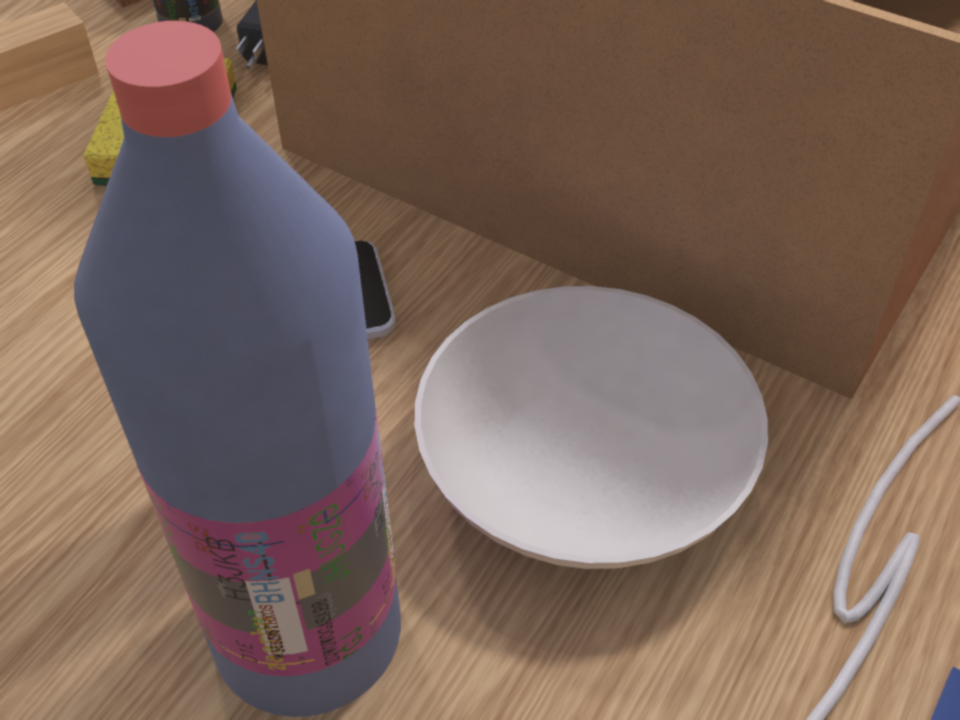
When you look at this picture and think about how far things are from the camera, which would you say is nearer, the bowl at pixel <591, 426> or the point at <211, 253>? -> The point at <211, 253>
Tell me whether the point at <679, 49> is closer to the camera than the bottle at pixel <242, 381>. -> No
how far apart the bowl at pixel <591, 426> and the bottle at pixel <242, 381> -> 30.0 cm
